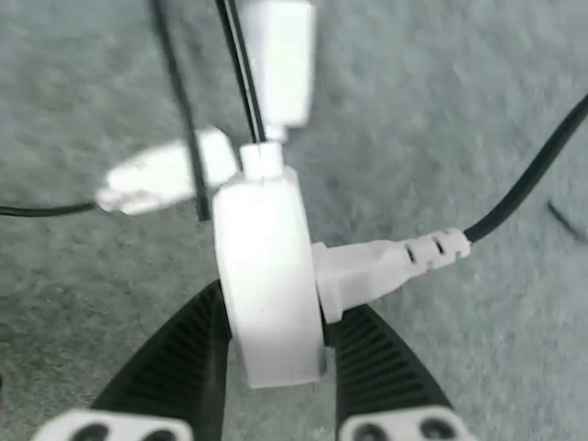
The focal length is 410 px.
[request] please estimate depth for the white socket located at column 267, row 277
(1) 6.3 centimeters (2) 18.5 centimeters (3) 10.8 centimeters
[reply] (3)
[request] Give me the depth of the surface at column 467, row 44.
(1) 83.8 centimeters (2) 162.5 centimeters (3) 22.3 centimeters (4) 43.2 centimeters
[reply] (3)
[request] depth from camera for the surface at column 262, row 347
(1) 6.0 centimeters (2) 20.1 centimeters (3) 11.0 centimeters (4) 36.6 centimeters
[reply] (3)
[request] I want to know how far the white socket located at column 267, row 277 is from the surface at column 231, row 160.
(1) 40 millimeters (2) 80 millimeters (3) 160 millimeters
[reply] (2)
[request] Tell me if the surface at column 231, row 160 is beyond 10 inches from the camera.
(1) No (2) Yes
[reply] (1)
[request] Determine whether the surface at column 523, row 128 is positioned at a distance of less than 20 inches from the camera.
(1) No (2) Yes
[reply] (2)
